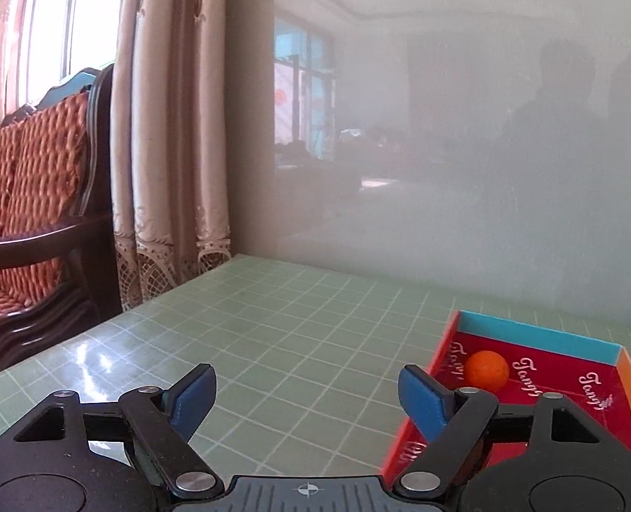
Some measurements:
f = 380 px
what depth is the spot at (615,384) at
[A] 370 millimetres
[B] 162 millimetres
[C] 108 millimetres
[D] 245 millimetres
[D]
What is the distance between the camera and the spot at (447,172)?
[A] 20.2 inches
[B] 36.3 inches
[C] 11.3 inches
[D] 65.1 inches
[A]
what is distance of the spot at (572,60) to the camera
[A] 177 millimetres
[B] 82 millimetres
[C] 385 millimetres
[C]
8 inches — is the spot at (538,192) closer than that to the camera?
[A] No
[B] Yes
[A]
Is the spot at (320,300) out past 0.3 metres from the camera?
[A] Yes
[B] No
[A]
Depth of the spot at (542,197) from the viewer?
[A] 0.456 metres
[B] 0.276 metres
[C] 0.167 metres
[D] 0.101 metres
[A]
